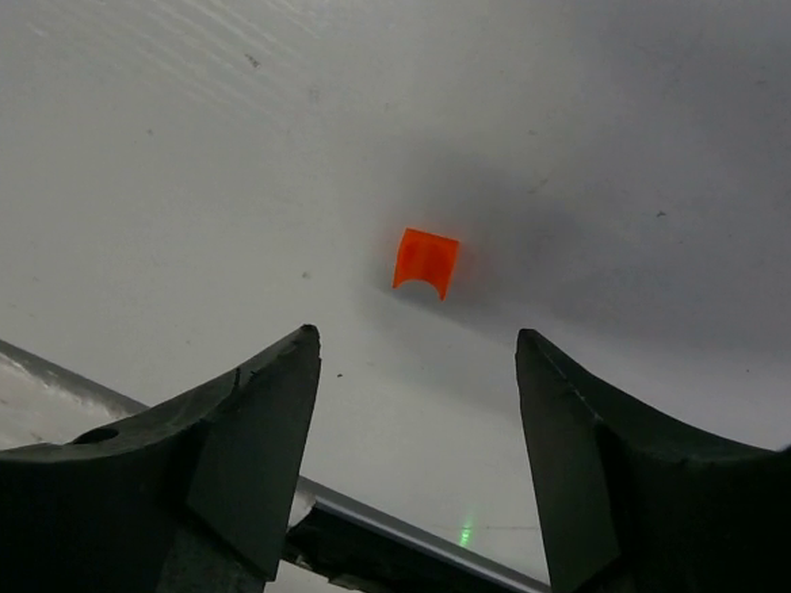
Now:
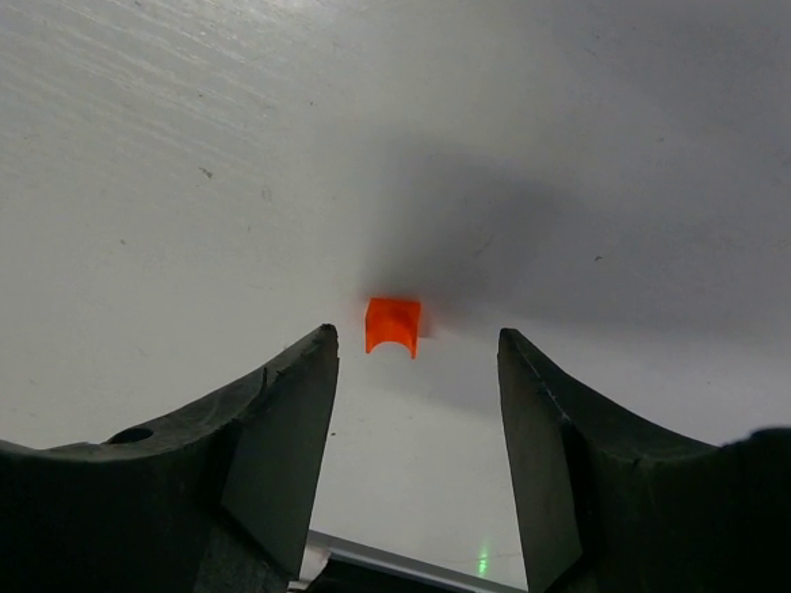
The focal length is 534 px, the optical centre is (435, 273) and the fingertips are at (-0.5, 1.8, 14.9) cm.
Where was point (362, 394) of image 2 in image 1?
[376, 336]
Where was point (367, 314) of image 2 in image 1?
[401, 244]
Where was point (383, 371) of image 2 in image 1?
[400, 322]
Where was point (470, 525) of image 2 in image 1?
[462, 495]
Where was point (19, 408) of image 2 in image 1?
[22, 305]
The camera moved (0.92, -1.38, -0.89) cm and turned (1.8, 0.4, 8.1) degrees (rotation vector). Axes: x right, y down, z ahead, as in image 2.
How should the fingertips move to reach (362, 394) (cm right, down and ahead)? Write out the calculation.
In image 1: (376, 336)
Lens distortion: small
Corrected for the turn = (376, 336) rotated by (-1.8, -0.4, -8.1) degrees = (383, 361)
Shift in y = 361 - 394 = -33 px
Pixels from centre = 361 - 273 = 88 px
Depth = (focal length · move down - pixels from centre · move ahead) / shift = (534 · (-1.38) - 88 · (-0.89)) / (-33) = (-736.92 - (-78.32)) / (-33) = -658.6 / (-33) = 20.0 cm
Right of the camera = (x - centre x) · depth / focal length = (362 - 435) · 20.0 / 534 = -2.7 cm
Down from the camera = (y - centre y) · depth / focal length = (394 - 273) · 20.0 / 534 = 4.5 cm
Offset = (right, down, depth) - fingertips = (-2.7, 4.5, 20.0) - (-0.5, 1.8, 14.9) = (-2.2, 2.7, 5.1) cm
Between the fingers? no
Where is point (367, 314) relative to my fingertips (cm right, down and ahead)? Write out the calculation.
In image 1: (401, 244)
Lens distortion: small
Corrected for the turn = (401, 244) rotated by (-1.8, -0.4, -8.1) degrees = (395, 266)
Shift in y = 266 - 314 = -48 px
Pixels from centre = 266 - 273 = -7 px
Depth = (focal length · move down - pixels from centre · move ahead) / shift = (534 · (-1.38) - (-7) · (-0.89)) / (-48) = (-736.92 - 6.23) / (-48) = -743.15 / (-48) = 15.5 cm
Right of the camera = (x - centre x) · depth / focal length = (367 - 435) · 15.5 / 534 = -2.0 cm
Down from the camera = (y - centre y) · depth / focal length = (314 - 273) · 15.5 / 534 = 1.2 cm
Offset = (right, down, depth) - fingertips = (-2.0, 1.2, 15.5) - (-0.5, 1.8, 14.9) = (-1.5, -0.6, 0.6) cm
Between the fingers? maybe
